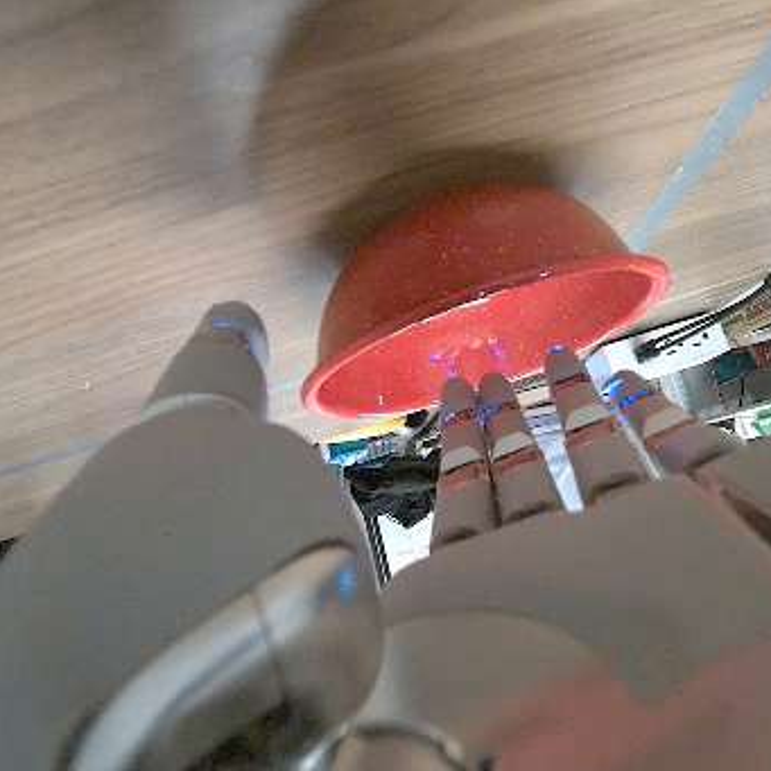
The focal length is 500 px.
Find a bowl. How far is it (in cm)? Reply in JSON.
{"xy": [475, 286], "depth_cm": 15.0}
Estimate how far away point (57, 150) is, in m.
0.13
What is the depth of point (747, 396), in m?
2.06
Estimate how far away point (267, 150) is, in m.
0.15
